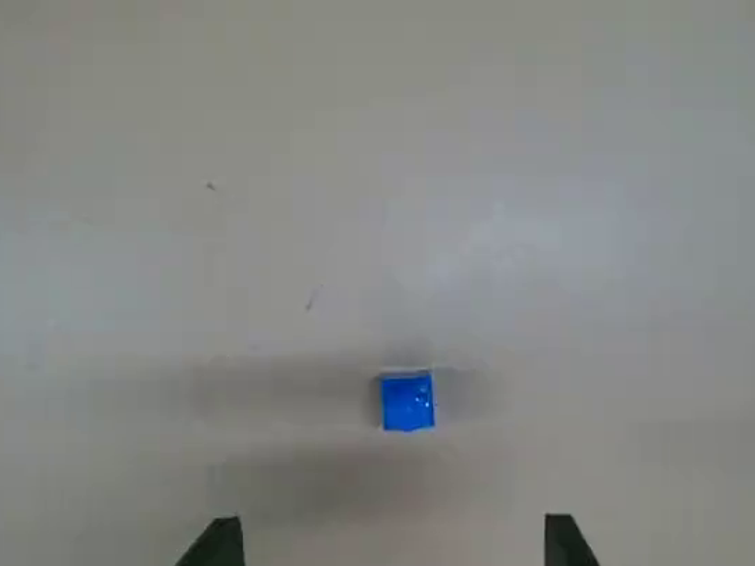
Prompt: How far to go forward till I'm level with the blue block in cm?
Response: 16.6cm

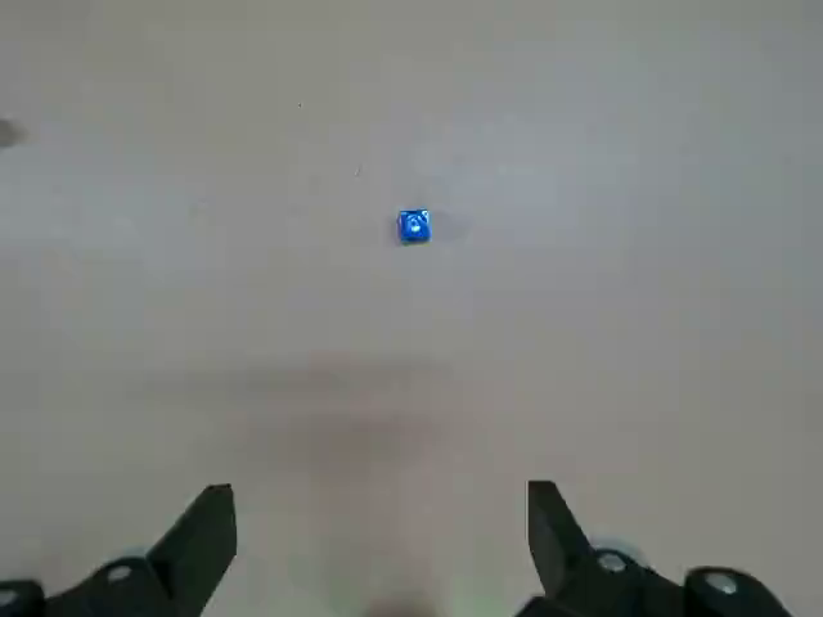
Prompt: How far to go forward till I'm level with the blue block in cm?
Response: 42.0cm

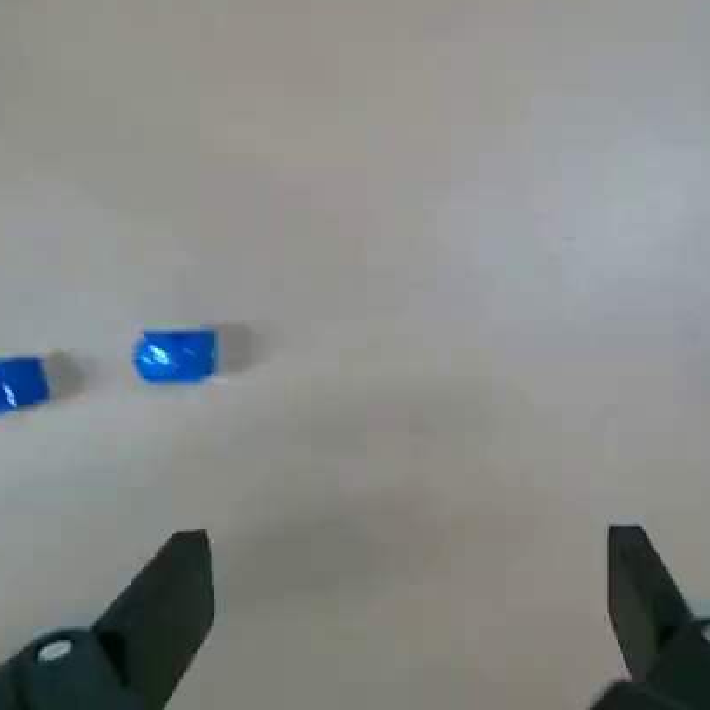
Prompt: How far to go forward till I'm level with the blue block located at [166, 354] in cm?
Response: 23.9cm

